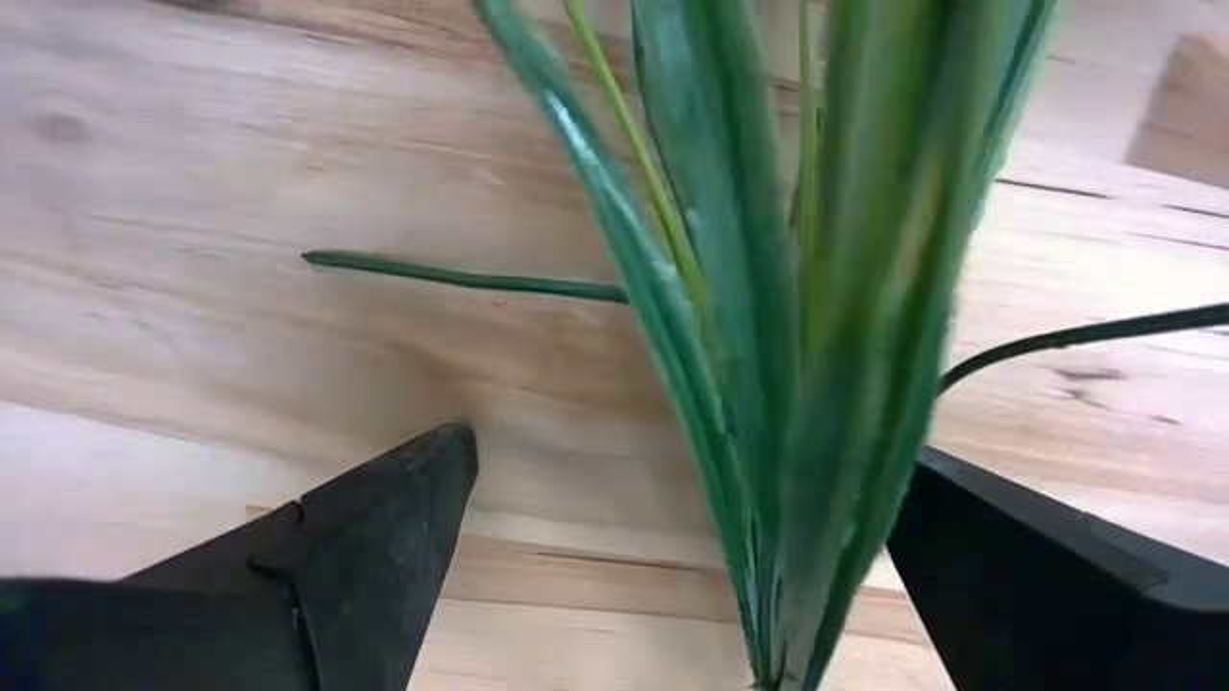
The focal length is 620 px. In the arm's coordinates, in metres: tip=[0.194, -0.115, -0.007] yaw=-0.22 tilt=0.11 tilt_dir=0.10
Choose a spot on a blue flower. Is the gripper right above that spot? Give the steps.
Blue flower: at (807, 329)
Going straight down, the gripper lands at: (675, 456)
Gap right in the picture: about 0.016 m
Gap up in the picture: about 0.027 m
Picture right, in the arm's axes = (cos(yaw), sin(yaw)) = (cos(-0.22), sin(-0.22)) = (0.976, -0.218)
Picture up, in the arm's axes = (-sin(yaw), cos(yaw)) = (0.218, 0.976)
Move = gap right * picture right + gap up * picture up = 0.016 * (0.976, -0.218) + 0.027 * (0.218, 0.976) = (0.022, 0.023) m
New position = tip + move = (0.194, -0.115) + (0.022, 0.023) = (0.216, -0.092) m
Length of the move = sqrt(0.022^2 + 0.023^2) = 0.032 m
Lined up (within 0.02 m)? 0.032 >= 0.02, so no
